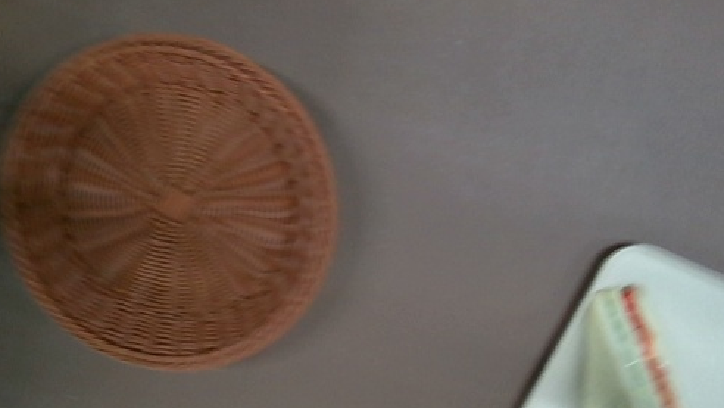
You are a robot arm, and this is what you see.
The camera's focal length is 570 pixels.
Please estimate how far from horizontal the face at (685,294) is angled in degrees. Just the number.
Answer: 1
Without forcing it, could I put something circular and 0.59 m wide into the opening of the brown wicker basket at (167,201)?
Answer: No.
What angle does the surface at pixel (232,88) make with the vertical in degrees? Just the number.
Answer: 53
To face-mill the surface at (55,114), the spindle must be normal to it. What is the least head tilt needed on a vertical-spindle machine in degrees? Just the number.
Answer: 36
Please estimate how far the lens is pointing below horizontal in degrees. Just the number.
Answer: 81
